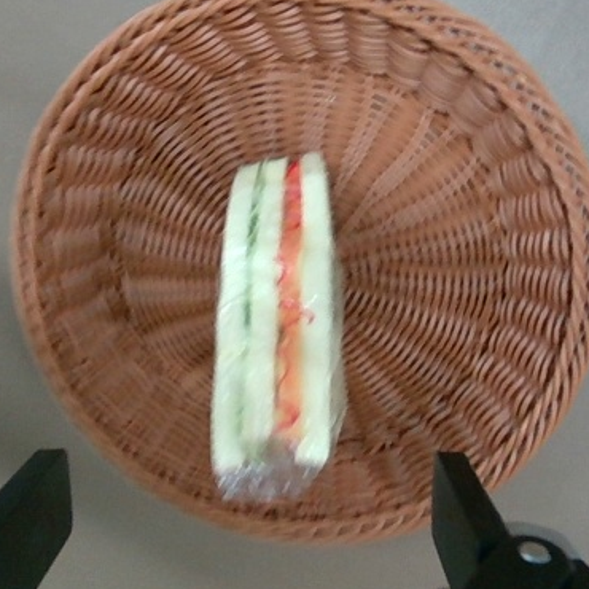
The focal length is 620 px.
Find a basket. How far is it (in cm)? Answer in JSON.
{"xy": [459, 241], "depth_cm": 32.8}
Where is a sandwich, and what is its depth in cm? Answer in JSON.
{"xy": [277, 328], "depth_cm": 26.8}
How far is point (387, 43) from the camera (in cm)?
28.6
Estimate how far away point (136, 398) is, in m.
0.356
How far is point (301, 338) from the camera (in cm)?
26.5
